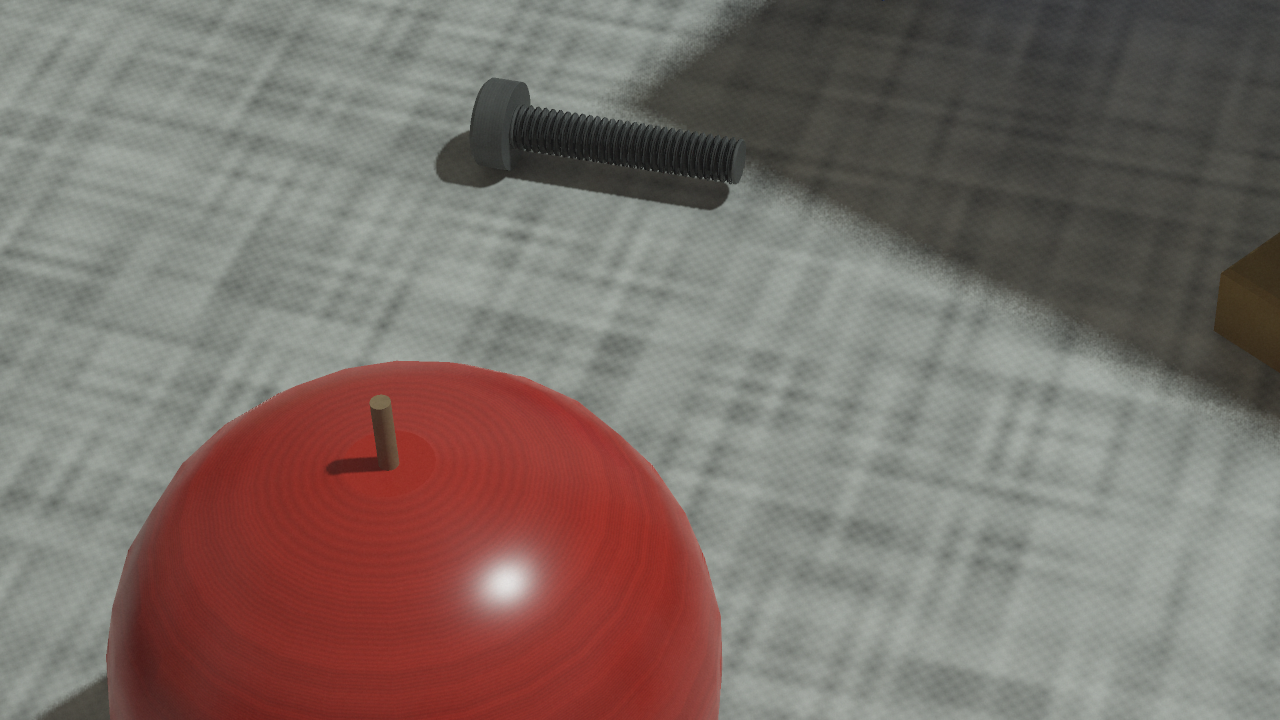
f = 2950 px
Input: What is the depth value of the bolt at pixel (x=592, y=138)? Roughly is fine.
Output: 49 cm.
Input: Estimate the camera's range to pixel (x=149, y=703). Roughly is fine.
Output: 35 cm.
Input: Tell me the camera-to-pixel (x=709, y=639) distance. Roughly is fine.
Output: 37 cm.
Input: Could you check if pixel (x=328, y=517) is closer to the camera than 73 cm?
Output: Yes.
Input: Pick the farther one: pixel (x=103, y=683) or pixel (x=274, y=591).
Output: Pixel (x=103, y=683).
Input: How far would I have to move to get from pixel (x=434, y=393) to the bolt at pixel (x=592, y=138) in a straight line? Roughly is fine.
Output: 14 cm.
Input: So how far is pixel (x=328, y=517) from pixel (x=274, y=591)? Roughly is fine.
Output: 1 cm.
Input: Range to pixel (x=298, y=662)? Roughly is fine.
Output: 34 cm.
